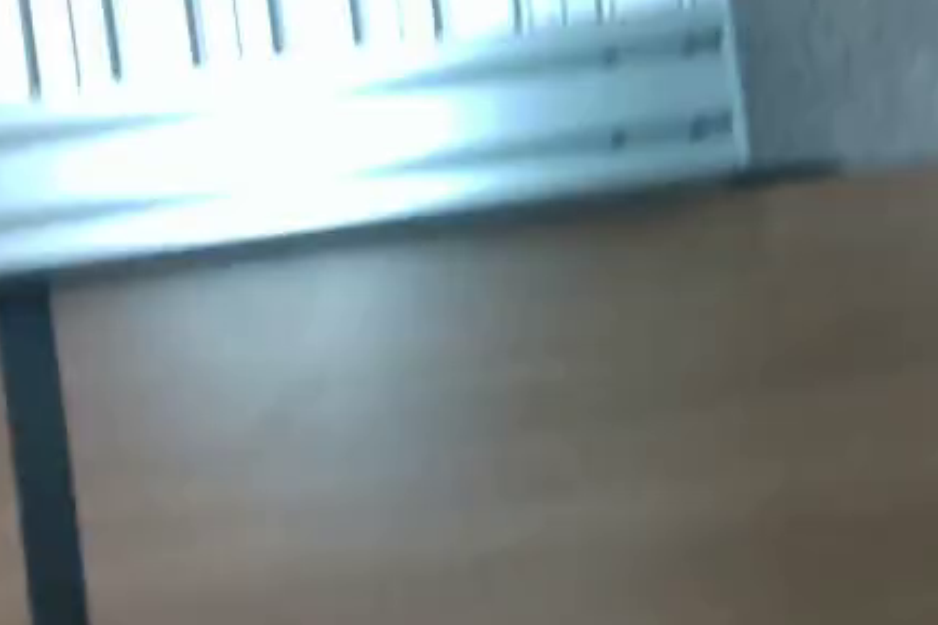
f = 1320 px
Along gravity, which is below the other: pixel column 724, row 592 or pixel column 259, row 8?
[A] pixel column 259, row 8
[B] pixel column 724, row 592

B

